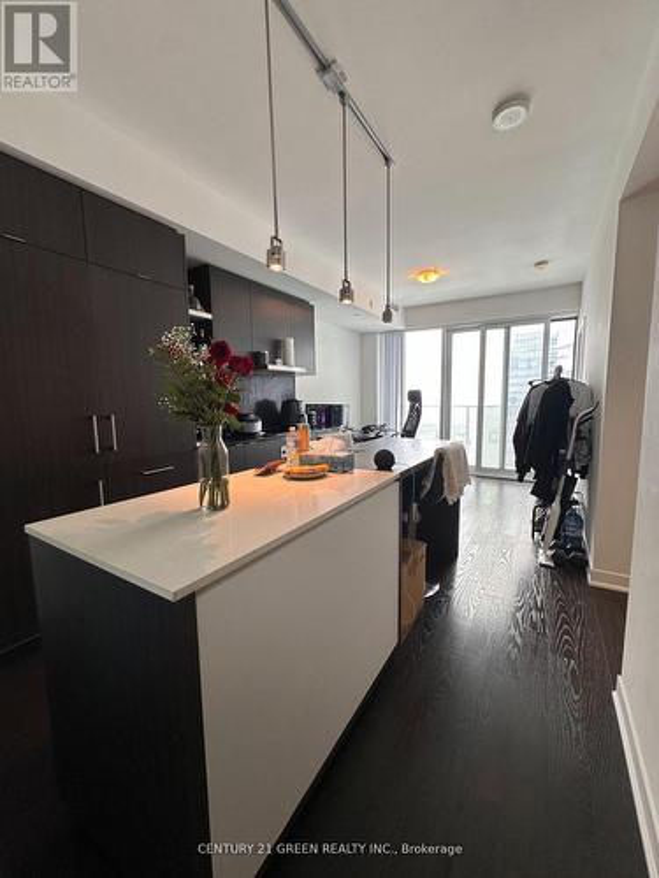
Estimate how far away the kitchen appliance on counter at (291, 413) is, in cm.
440.6
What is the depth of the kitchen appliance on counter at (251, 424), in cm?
369.1
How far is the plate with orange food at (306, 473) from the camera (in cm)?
180.2
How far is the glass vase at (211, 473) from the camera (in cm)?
131.8
